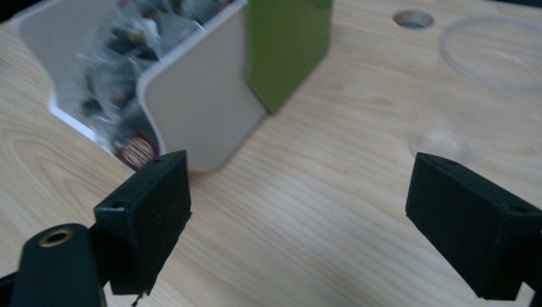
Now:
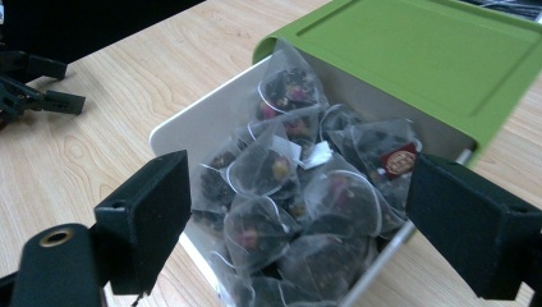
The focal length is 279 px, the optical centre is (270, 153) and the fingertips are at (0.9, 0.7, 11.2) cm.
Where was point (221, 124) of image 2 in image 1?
[88, 21]
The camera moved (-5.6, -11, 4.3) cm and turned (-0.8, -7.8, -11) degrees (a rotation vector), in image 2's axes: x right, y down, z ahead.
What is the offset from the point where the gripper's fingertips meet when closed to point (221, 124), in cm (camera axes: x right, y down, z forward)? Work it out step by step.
Same point in image 1: (88, 21)
Lens distortion: small
Corrected for the turn = (88, 21) rotated by (0.8, 7.8, 11) degrees = (163, -2)
Shift in y = -2 - 124 = -126 px
Pixels from centre = -2 - 153 = -155 px
Depth = (focal length * move down - pixels from centre * move ahead) / shift = (279 * (-11) - (-155) * 4.3) / (-126) = (-3069 - (-666.5)) / (-126) = -2402.5 / (-126) = 19.1 cm
Right of the camera = (x - centre x) * depth / focal length = (221 - 270) * 19.1 / 279 = -3.4 cm
Down from the camera = (y - centre y) * depth / focal length = (124 - 153) * 19.1 / 279 = -2.0 cm
Offset = (right, down, depth) - fingertips = (-3.4, -2.0, 19.1) - (0.9, 0.7, 11.2) = (-4.3, -2.7, 7.9) cm
Between the fingers? no
